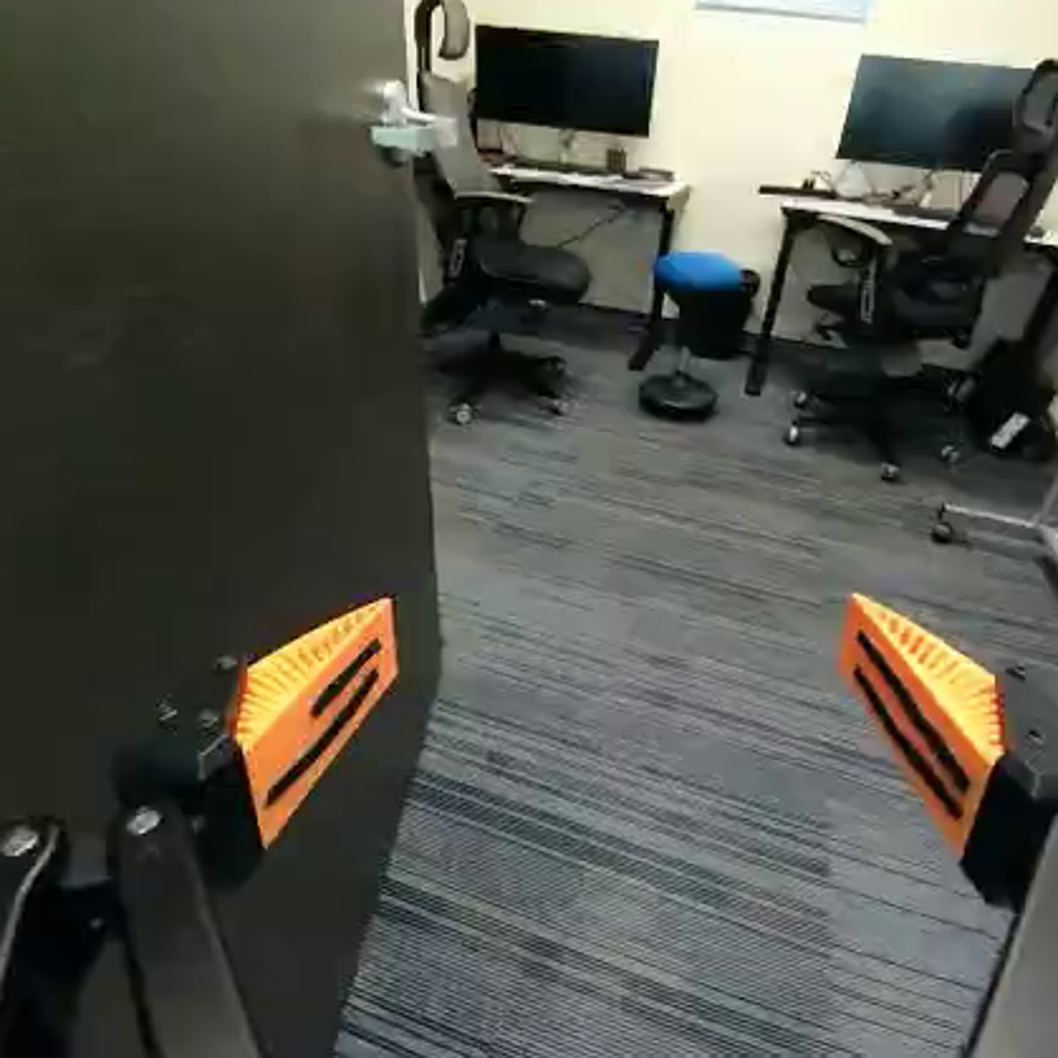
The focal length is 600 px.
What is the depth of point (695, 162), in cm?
277.7
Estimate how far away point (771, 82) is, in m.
2.551
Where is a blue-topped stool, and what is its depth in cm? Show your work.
Pixel: (713, 289)
Opposite edges: (689, 419), (709, 254)
Apparent size = √((709 − 689)² + (419 − 254)²) = 166 px
True size ≈ 60.9 cm
Distance from the camera = focal length × true size / apparent size = 600 × 60.9 / 166 = 220.1 cm
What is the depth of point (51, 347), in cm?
28.8
